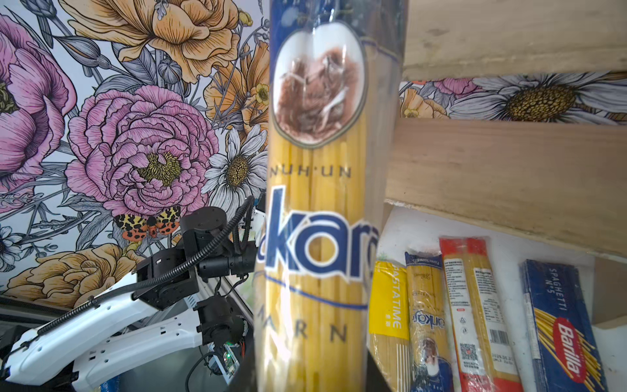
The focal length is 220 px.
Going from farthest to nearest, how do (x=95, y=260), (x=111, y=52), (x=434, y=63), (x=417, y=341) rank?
(x=95, y=260), (x=111, y=52), (x=417, y=341), (x=434, y=63)

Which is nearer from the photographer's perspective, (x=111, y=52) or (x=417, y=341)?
(x=417, y=341)

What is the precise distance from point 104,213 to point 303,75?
27.71 inches

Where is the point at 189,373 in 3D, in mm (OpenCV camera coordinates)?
(-300, 395, 557)

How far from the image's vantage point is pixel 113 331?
34.8 centimetres

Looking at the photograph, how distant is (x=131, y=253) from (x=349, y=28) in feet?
2.570

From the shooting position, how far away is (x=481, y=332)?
1.268 feet

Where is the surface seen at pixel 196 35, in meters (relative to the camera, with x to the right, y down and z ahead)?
(-0.276, -0.401, 0.547)

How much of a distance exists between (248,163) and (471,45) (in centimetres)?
69.3

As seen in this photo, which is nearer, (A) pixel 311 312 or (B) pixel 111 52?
(A) pixel 311 312

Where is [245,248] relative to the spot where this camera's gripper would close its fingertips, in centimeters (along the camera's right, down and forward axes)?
(-11.3, 2.0, 30.7)

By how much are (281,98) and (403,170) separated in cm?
38.6

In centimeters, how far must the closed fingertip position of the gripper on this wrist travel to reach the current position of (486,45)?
24.3

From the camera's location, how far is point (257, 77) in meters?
0.691

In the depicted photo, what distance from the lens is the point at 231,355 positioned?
7.9 centimetres

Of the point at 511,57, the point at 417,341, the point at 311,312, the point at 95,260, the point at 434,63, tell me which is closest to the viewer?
the point at 311,312

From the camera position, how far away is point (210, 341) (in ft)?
1.572

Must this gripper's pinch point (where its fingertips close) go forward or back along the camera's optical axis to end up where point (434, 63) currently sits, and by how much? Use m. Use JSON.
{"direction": "forward", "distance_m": 0.099}

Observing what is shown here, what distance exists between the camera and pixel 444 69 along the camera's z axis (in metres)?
0.190

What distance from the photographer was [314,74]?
0.223 ft

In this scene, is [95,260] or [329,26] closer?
[329,26]

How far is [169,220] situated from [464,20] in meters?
0.760

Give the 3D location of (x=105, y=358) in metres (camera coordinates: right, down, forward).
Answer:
(-0.356, 0.247, 0.383)

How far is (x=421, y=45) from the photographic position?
8.34 inches

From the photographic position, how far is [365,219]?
6.4 centimetres

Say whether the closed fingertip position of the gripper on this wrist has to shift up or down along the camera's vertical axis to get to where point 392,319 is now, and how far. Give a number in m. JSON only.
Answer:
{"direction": "down", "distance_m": 0.163}

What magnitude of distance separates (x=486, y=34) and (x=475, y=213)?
8.63 inches
